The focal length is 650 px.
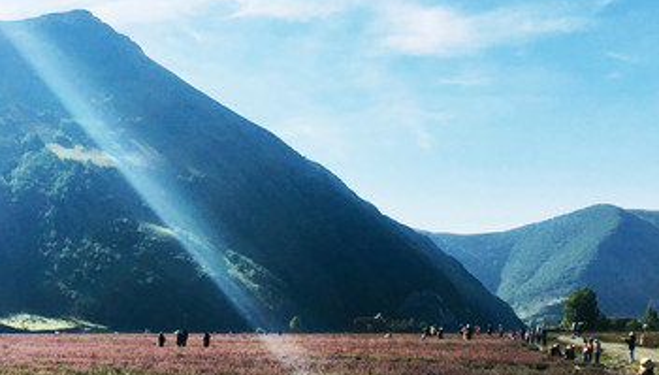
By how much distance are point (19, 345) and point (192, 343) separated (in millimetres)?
11558

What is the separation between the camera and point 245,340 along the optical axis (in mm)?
53766

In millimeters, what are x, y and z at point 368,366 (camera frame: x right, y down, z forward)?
(1590, 7597, 27079)

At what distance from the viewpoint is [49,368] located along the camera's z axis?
75.6ft

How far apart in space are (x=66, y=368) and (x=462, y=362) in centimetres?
1756

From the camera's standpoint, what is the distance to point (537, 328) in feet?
195

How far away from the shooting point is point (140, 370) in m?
23.2

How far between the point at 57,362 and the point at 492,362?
64.1 feet

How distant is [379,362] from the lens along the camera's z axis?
2866 cm

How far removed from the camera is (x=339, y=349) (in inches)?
1535

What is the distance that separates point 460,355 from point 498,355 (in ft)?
7.05

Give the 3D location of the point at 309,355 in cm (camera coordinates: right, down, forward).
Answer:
(-109, 900, 3401)

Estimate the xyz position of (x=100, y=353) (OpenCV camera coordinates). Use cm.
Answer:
(-1182, 859, 3190)

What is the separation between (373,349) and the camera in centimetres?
3899

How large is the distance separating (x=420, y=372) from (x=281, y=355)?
441 inches

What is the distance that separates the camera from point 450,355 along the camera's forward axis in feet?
112

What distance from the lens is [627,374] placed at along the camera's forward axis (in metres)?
27.4
